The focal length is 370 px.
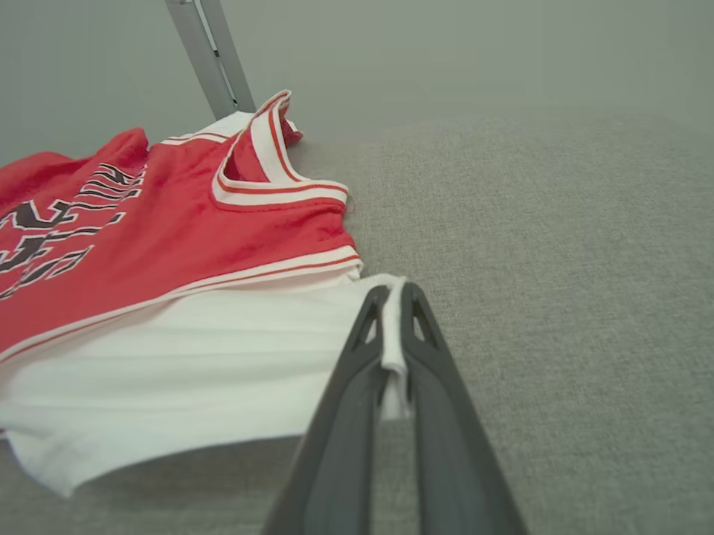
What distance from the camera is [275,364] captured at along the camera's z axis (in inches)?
5.40

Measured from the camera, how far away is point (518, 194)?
229 millimetres

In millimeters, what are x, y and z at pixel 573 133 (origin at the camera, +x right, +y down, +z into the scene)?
(177, -111, 288)

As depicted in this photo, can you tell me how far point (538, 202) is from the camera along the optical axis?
221 millimetres

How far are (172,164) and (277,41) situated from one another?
39.1 centimetres

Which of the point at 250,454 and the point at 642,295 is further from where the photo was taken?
the point at 642,295

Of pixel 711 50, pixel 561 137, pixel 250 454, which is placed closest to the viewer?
pixel 250 454

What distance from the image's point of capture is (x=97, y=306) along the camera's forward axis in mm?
182

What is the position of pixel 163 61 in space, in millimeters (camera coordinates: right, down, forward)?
(-311, -332, 597)

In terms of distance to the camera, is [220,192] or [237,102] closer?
[220,192]

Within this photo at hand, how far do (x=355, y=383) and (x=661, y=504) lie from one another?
0.378 feet

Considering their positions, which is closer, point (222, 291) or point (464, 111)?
point (222, 291)

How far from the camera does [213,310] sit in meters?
0.164

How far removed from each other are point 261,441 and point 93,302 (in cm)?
11.5

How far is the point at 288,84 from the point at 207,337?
58.5 centimetres

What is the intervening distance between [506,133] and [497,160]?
0.052 meters

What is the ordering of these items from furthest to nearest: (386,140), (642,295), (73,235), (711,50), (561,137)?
1. (711,50)
2. (386,140)
3. (561,137)
4. (73,235)
5. (642,295)

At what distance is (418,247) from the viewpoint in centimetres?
20.3

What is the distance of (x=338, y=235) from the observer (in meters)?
0.210

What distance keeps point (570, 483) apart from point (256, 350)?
118mm

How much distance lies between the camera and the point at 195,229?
0.233 meters

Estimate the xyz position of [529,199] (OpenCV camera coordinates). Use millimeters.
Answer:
(108, -43, 224)

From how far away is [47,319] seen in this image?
0.182 m
